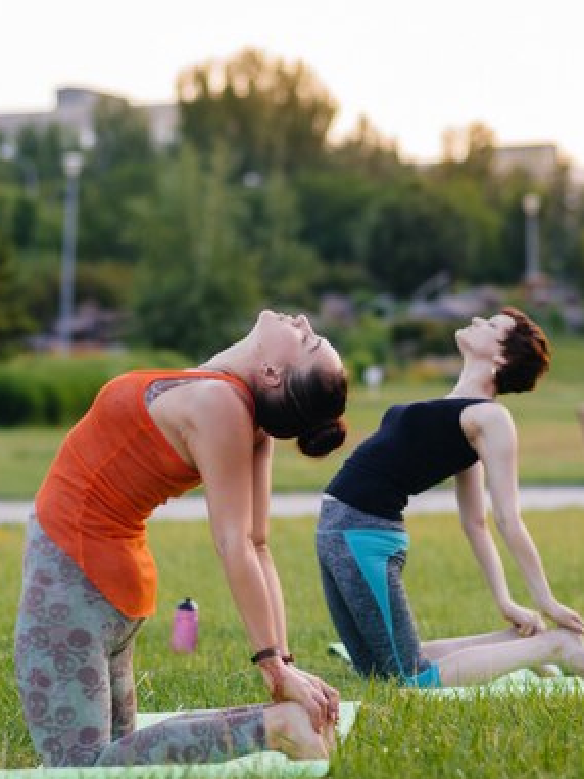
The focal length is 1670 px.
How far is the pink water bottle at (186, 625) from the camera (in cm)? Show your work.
Edges: (187, 597), (182, 653)
True size ≈ 26.8 cm
Size in pixels = √((187 − 182)² + (653 − 597)²) = 56 px
Depth = focal length × true size / size in pixels = 1670 × 26.8 / 56 = 799.2 cm
